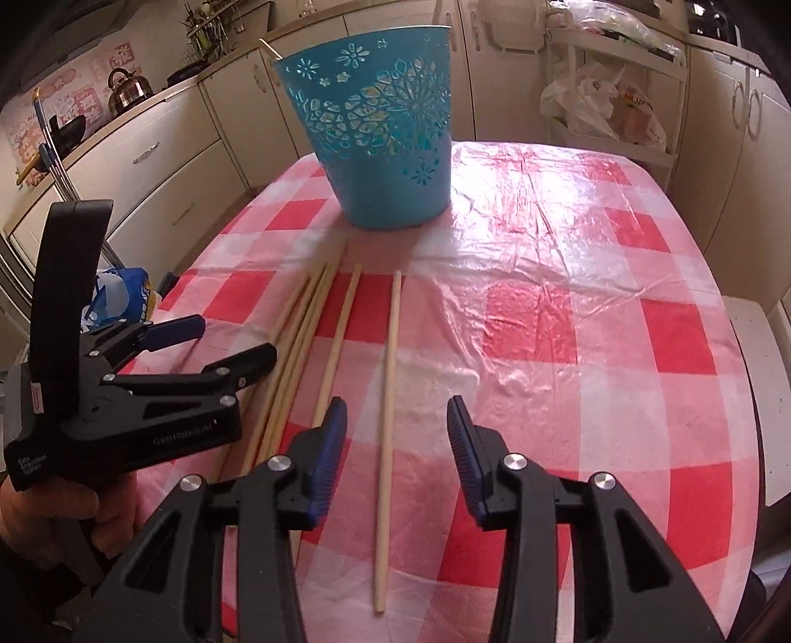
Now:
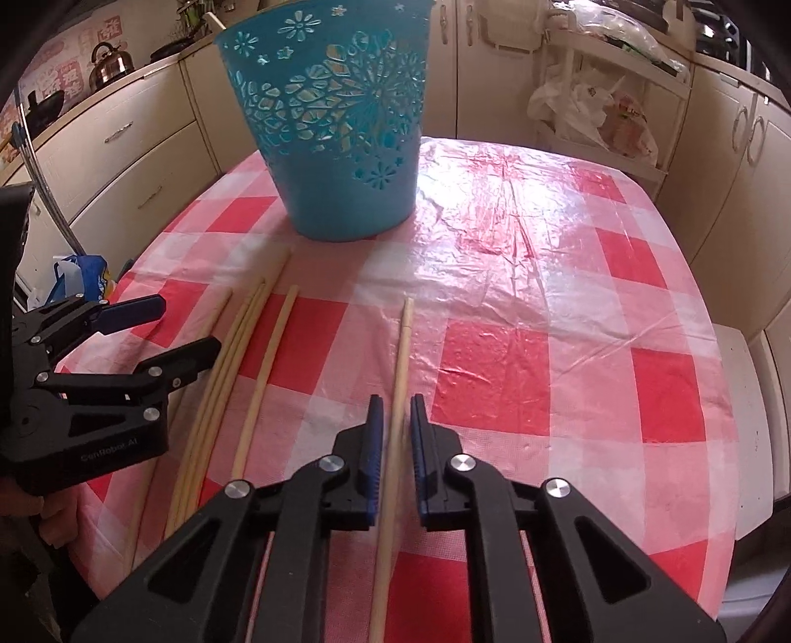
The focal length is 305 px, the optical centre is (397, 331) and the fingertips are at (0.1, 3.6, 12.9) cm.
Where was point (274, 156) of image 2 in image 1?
[334, 161]
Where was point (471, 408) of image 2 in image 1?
[514, 345]
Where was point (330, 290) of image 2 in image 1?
[389, 266]
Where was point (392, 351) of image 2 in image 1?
[446, 307]
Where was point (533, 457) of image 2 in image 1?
[567, 380]
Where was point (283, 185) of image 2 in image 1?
[340, 185]
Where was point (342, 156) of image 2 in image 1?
[392, 158]
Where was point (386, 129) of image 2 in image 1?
[425, 135]
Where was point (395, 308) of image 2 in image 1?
[445, 276]
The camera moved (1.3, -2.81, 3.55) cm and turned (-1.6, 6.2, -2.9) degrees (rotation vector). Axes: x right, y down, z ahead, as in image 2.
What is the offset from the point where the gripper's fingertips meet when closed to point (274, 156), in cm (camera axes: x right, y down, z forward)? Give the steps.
In image 1: (334, 161)
Lens distortion: too large to triangulate
Depth ≈ 14.7 cm
Right of the camera ≈ -7.3 cm
Down from the camera ≈ -10.3 cm
Offset = (right, down, depth) − fingertips = (-7.3, -10.3, 14.7) − (0.1, 3.6, 12.9) = (-7.4, -13.9, 1.8) cm
Would closing now pinch that exact spot? no
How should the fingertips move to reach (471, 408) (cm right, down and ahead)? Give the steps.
In image 1: (514, 345)
Lens distortion: small
Corrected for the turn = (514, 345) rotated by (1.6, -6.2, 2.9) degrees = (477, 341)
Parallax in y = 341 − 408 = -67 px
Pixels from centre = 341 − 331 = 10 px
Depth = (focal length × move down − pixels from centre × move ahead) / parallax = (305 × (-2.81) − 10 × 3.55) / (-67) = (-857.05 − 35.5) / (-67) = -892.55 / (-67) = 13.3 cm
Right of the camera ≈ 3.4 cm
Down from the camera ≈ 3.5 cm
Offset = (right, down, depth) − fingertips = (3.4, 3.5, 13.3) − (0.1, 3.6, 12.9) = (3.3, -0.1, 0.4) cm
Would closing now pinch that exact spot? maybe
